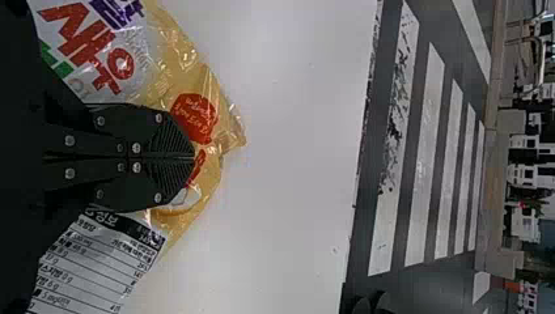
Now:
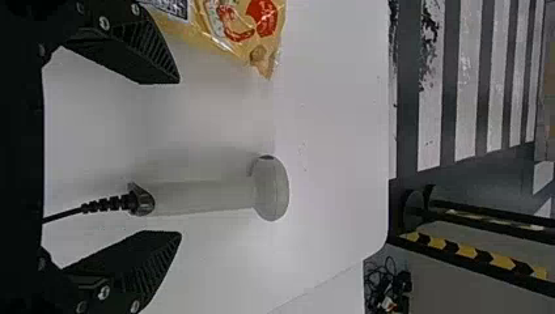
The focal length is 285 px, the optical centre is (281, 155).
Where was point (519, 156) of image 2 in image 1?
[461, 264]
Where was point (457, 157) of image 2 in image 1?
[406, 263]
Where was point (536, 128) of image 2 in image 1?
[476, 238]
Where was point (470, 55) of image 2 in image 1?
[426, 165]
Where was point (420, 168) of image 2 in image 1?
[371, 272]
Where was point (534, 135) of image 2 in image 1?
[475, 244]
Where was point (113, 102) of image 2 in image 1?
out of view
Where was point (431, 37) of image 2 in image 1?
[394, 144]
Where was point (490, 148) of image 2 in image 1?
[437, 255]
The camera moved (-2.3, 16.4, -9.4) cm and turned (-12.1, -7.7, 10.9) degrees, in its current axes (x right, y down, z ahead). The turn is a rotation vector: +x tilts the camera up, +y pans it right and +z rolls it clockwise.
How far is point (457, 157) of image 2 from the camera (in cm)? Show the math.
In image 1: (406, 263)
Lens distortion: small
Without the rotation = (406, 263) rotated by (12.1, 7.7, -10.9) degrees = (461, 175)
Parallax in y = 175 - 157 = 18 px
Pixels from centre = 175 - 155 = 20 px
Depth = (focal length * move down - pixels from centre * move ahead) / parallax = (285 * 16.4 - 20 * (-9.4)) / 18 = (4674 - (-188)) / 18 = 4862 / 18 = 270.1 cm
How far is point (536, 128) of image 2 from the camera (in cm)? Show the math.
In image 1: (476, 238)
Lens distortion: small
Without the rotation = (476, 238) rotated by (12.1, 7.7, -10.9) degrees = (540, 137)
Parallax in y = 137 - 128 = 9 px, too small to triangulate
Estimated depth ~ 482.4 cm
